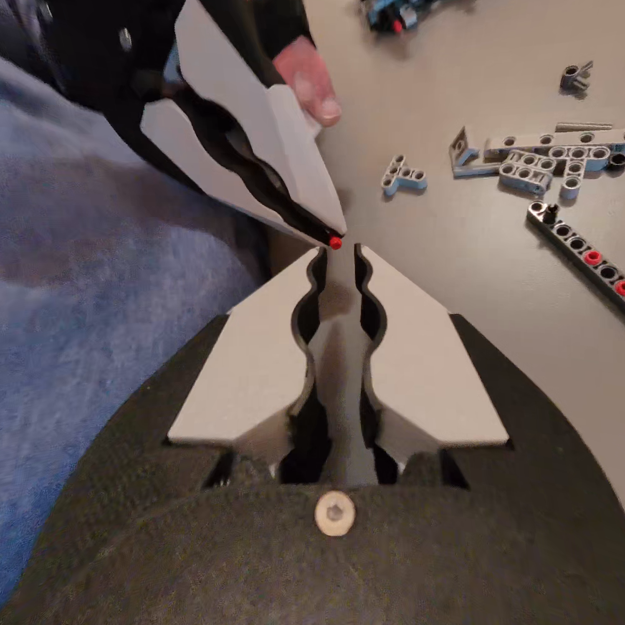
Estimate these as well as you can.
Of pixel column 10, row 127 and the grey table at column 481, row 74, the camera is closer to pixel column 10, row 127.
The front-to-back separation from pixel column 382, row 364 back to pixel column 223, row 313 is eighty millimetres.
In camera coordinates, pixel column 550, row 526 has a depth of fifty-two millimetres.
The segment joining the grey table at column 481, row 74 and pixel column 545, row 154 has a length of seventy-three millimetres.
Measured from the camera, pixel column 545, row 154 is one hundred fifty millimetres away.
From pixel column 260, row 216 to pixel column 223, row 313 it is forty-eight millimetres.
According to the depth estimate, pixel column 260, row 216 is one hundred fifty millimetres from the camera.
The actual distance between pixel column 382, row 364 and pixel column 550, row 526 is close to forty millimetres.
